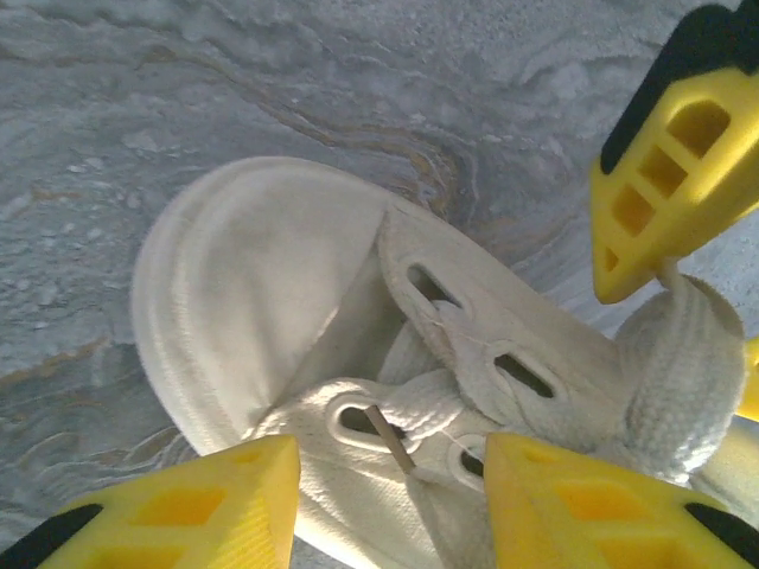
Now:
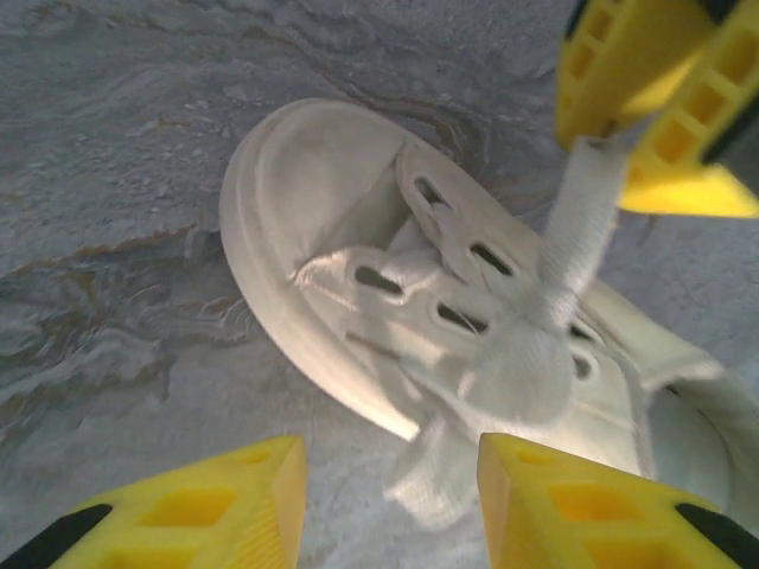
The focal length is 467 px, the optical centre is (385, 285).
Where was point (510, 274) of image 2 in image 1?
[553, 396]
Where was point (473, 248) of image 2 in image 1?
[498, 362]
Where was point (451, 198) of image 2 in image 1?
[459, 291]
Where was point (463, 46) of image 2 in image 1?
[432, 51]
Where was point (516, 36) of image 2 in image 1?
[493, 32]
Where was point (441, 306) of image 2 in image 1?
[466, 456]
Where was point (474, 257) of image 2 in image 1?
[503, 377]
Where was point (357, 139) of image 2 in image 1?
[320, 219]
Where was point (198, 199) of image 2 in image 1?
[104, 301]
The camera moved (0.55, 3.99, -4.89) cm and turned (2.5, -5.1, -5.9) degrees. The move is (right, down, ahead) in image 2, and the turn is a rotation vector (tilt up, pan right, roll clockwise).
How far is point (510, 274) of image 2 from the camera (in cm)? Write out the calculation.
In image 1: (553, 396)
Lens distortion: small
Without the rotation = (553, 396) rotated by (-2.5, 5.1, 5.9) degrees = (590, 442)
Shift in y = 442 − 274 = 168 px
Pixels from centre = 442 − 285 = 157 px
Depth = (focal length × move down − pixels from centre × move ahead) ÷ shift = (467 × 3.99 − 157 × (-4.89)) ÷ 168 = (1863.33 − (-767.73)) ÷ 168 = 2631.06 ÷ 168 = 15.7 cm
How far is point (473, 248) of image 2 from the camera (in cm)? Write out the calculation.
In image 1: (498, 362)
Lens distortion: small
Without the rotation = (498, 362) rotated by (-2.5, 5.1, 5.9) degrees = (534, 399)
Shift in y = 399 − 248 = 151 px
Pixels from centre = 399 − 285 = 114 px
Depth = (focal length × move down − pixels from centre × move ahead) ÷ shift = (467 × 3.99 − 114 × (-4.89)) ÷ 151 = (1863.33 − (-557.46)) ÷ 151 = 2420.79 ÷ 151 = 16.0 cm
